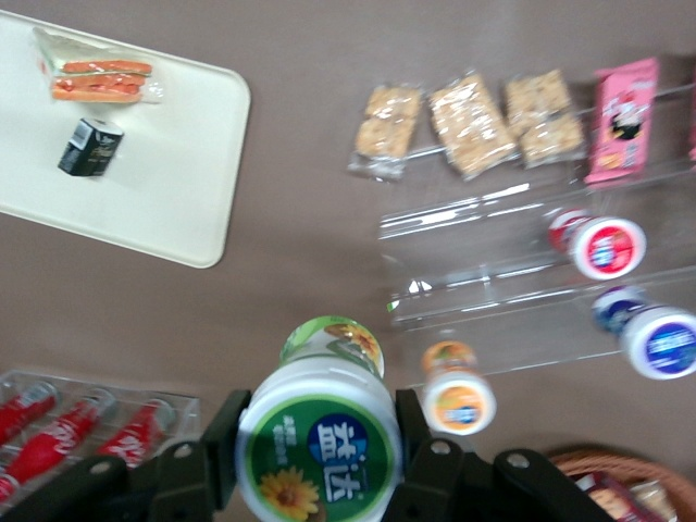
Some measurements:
Input: Report the point-to-point distance between the green gum bottle near [317, 443] and point [378, 71].
Output: 48.9 centimeters
Input: Checking: how far is point [163, 335] from my camera right now?
Output: 63.5 centimeters
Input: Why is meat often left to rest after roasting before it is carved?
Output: Resting helps the meat keep more of its juices when it is cut.
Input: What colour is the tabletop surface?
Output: Greyish brown
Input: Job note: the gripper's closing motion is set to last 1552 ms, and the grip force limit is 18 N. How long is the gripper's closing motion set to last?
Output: The closing motion is set to last 1552 ms.
Input: Is point [634, 95] less than 24 centimeters out from the lens? (Y/N)
Output: N
Input: i need the depth for the green gum bottle near [317, 443]
Output: 12.7 centimeters
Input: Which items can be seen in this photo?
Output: There is a wrapped sandwich and a small dark carton on a tray, packaged snacks, small round tubs, red bottles, clear racks and part of a woven basket.
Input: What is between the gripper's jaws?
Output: A white and green tub
